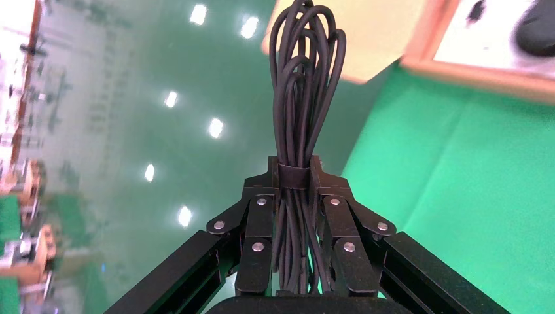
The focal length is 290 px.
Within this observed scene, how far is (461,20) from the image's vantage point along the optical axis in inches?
13.29

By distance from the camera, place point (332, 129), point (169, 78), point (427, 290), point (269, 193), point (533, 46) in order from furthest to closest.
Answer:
point (169, 78)
point (332, 129)
point (533, 46)
point (269, 193)
point (427, 290)

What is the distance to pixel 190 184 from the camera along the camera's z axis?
2.272 feet

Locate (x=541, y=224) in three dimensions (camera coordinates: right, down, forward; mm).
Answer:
(269, 66, 289)

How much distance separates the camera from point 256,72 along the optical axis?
549mm

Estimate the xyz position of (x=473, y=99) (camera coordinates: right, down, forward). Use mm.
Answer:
(226, -70, 328)

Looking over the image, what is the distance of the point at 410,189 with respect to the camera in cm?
36.8

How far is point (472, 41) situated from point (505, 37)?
3.1cm

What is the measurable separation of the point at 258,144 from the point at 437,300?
1.555 ft

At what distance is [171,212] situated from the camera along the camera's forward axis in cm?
75.1

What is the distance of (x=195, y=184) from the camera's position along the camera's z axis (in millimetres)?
679

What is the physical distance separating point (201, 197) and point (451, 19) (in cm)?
56.6

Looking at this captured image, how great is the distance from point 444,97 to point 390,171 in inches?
4.44

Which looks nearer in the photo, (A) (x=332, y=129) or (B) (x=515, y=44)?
(B) (x=515, y=44)

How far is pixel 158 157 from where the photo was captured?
79.9 centimetres

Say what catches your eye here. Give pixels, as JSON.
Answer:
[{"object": "data cable", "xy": [303, 86]}]

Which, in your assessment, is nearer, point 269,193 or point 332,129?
point 269,193

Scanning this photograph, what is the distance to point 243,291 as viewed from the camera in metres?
0.08
